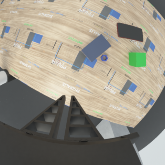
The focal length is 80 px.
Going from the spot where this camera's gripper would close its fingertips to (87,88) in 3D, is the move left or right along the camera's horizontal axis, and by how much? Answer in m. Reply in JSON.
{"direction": "right", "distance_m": 0.043}

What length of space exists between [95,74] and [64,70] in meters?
0.135

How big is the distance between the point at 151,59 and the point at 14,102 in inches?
78.24

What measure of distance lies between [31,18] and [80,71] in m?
0.367

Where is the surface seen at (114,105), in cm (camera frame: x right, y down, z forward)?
(17.2, 11.9, 39.1)

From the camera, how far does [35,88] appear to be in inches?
14.08

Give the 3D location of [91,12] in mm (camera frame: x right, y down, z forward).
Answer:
(43, -298, 245)

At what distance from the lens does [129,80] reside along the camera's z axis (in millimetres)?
347

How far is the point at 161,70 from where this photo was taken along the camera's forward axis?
1.070 ft

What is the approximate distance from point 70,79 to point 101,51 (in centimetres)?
17.6

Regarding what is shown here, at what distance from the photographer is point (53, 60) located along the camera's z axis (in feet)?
1.035

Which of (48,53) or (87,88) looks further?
(87,88)

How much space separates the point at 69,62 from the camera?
31.9 cm

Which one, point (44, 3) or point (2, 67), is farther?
point (2, 67)

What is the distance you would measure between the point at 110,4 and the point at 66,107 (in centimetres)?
122.7

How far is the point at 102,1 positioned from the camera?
222 mm

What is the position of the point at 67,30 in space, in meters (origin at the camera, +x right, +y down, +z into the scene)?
(-0.058, -0.215, 0.273)

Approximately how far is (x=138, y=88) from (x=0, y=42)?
86.6cm

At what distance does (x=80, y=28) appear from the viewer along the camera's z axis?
10.71 inches

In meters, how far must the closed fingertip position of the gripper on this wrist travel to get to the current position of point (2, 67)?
0.534

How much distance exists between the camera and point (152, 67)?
1.056ft

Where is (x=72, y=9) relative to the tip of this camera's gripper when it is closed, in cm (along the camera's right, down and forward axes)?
(-1.7, -33.9, 12.4)

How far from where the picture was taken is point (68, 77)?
0.340 metres
